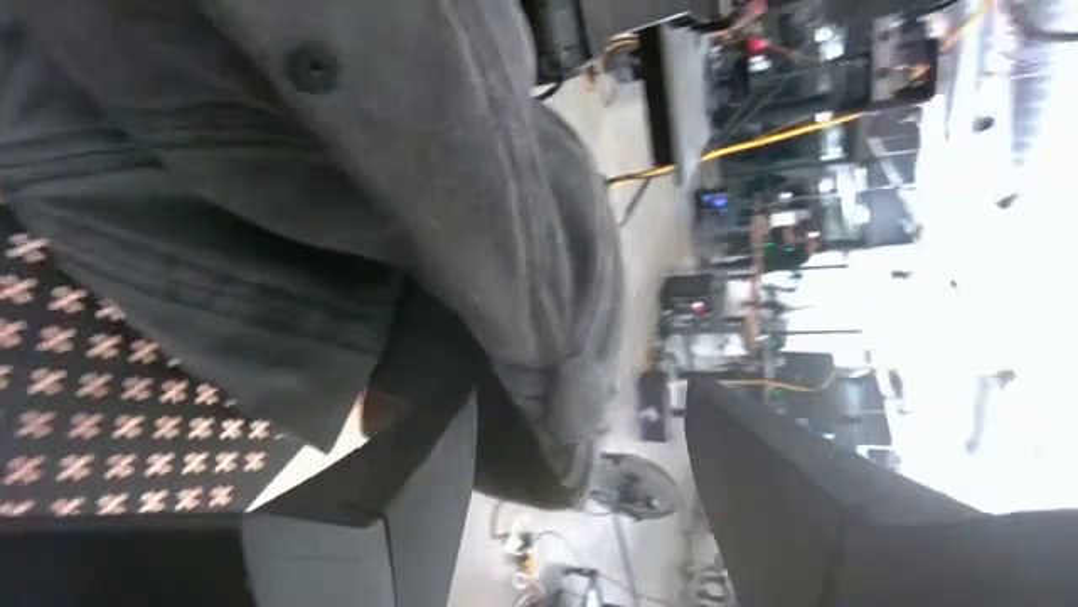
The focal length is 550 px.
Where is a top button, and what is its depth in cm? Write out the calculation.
Pixel: (312, 68)
Opposite edges: (285, 69), (339, 69)
Span in pixels = 339 - 285 = 54 px
Physical span ~ 1.0 cm
Distance from the camera = focal length * physical span / span in pixels = 550 * 1.0 / 54 = 10.2 cm
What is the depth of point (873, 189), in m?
4.784
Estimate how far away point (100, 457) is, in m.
0.154
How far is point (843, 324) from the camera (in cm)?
476.6
